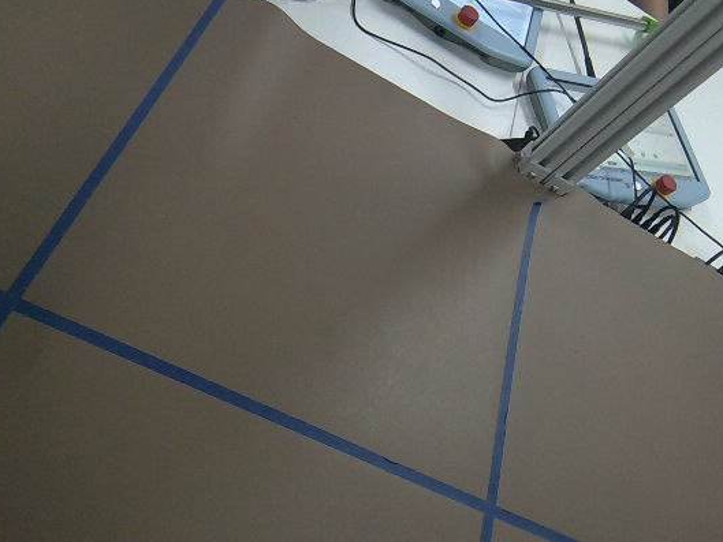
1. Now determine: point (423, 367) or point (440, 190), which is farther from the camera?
point (440, 190)
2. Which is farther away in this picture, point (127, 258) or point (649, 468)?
point (649, 468)
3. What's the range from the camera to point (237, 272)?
20.4 inches
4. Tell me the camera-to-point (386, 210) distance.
24.2 inches
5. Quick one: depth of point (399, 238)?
23.9 inches
